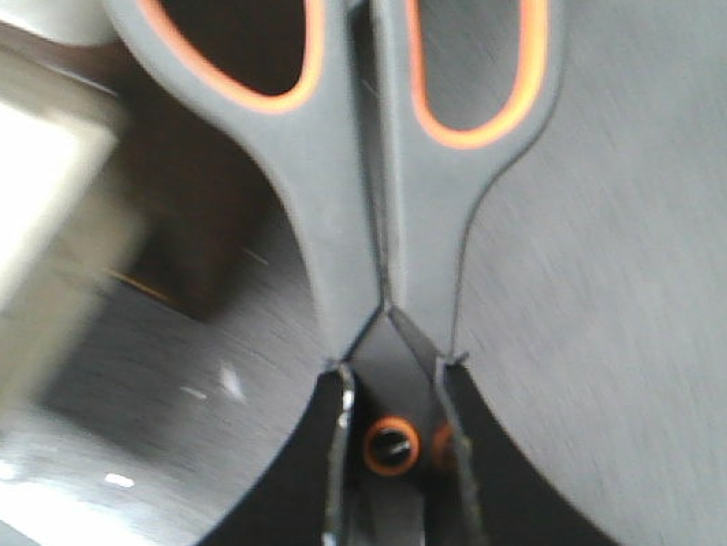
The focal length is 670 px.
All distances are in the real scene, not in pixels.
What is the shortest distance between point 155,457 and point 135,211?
0.162 metres

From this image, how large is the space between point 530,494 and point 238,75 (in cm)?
20.8

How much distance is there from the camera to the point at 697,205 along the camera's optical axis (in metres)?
0.443

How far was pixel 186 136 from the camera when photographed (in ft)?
0.790

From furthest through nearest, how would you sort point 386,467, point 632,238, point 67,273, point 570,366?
point 632,238, point 570,366, point 67,273, point 386,467

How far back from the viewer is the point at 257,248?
38.3cm

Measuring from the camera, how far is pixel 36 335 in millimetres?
215

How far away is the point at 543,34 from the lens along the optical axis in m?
0.120

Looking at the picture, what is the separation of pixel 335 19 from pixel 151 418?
0.292 meters

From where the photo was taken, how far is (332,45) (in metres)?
0.112

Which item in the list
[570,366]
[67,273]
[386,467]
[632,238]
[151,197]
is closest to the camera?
[386,467]

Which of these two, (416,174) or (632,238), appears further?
(632,238)

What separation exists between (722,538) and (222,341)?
287mm

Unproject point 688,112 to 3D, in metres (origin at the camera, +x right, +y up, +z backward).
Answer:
(0.234, 0.115, -0.475)

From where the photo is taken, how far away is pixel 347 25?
0.374 ft

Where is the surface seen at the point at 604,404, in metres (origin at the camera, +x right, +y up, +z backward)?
(0.135, -0.073, -0.378)

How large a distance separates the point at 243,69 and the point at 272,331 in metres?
0.170

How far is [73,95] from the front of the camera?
0.656ft

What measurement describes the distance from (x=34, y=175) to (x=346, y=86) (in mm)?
136

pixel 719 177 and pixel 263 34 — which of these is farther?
pixel 719 177

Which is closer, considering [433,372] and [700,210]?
[433,372]

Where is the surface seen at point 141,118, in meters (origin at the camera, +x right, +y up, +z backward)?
(-0.071, 0.049, -0.214)

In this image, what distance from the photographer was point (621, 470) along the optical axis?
0.363 meters
